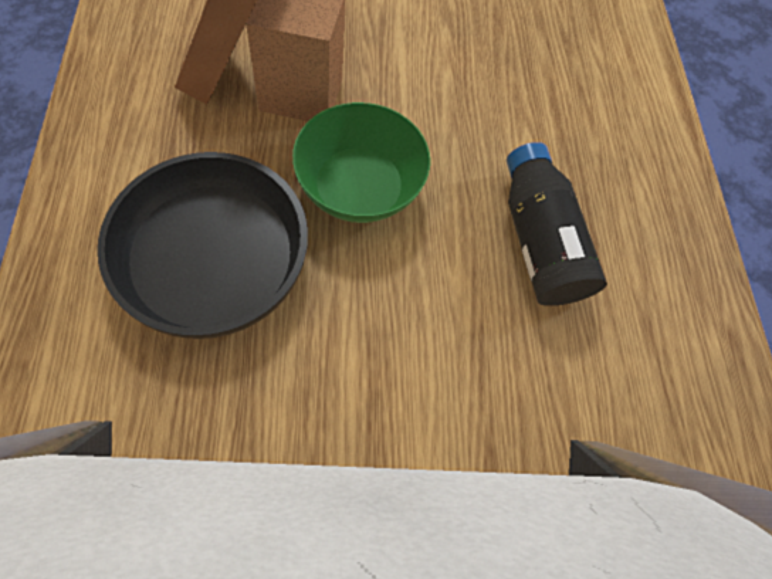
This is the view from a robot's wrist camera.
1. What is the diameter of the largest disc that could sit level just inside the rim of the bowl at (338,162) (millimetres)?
about 93 mm
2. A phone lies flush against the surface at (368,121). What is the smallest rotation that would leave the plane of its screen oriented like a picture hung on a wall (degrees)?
about 24°
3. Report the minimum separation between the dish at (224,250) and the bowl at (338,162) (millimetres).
about 6 mm
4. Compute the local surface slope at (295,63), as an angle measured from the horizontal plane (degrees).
about 90°
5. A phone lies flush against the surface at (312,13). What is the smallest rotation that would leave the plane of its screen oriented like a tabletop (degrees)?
about 0°
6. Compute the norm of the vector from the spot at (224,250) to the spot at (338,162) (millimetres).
about 108 mm
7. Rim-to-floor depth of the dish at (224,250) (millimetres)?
about 24 mm
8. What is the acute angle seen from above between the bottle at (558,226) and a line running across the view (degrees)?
about 80°
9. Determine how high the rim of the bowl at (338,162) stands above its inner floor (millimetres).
about 32 mm
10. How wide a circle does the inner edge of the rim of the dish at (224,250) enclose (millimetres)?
about 125 mm
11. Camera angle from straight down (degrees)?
about 24°
